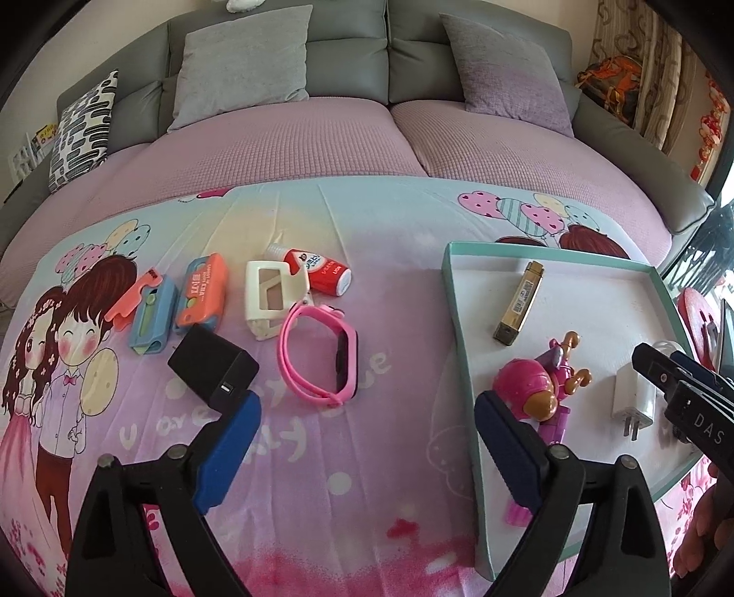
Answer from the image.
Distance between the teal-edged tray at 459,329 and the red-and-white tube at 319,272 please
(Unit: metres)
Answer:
Looks like 0.106 metres.
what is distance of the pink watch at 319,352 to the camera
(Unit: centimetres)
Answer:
Maybe 18.6 centimetres.
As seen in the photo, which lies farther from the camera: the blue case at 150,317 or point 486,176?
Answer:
It would be point 486,176.
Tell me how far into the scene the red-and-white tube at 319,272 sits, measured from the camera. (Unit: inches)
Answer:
Depth: 8.0 inches.
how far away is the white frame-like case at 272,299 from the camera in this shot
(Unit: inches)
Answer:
I'd say 7.1 inches.
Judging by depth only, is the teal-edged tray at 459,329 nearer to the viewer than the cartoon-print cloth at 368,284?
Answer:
Yes
